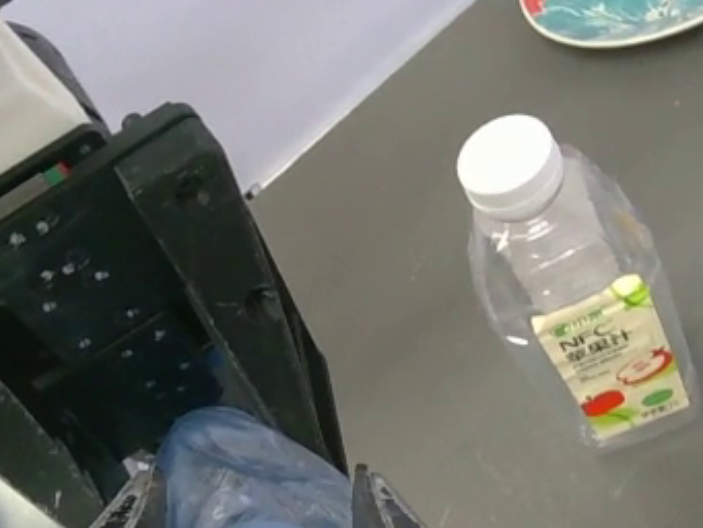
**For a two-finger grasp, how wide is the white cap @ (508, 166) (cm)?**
3.8 centimetres

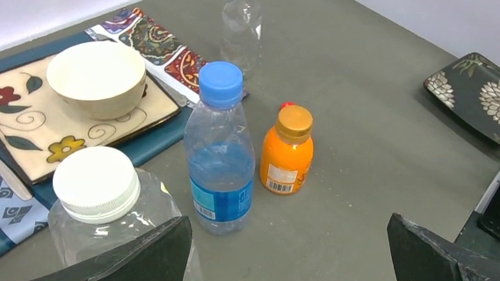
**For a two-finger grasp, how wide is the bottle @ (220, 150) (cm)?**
5.8 centimetres

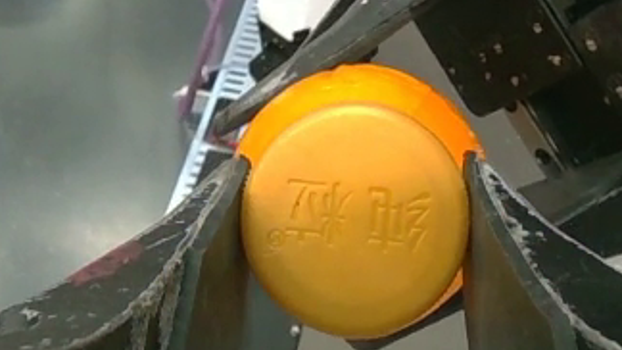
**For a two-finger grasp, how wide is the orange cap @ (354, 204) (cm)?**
3.6 centimetres

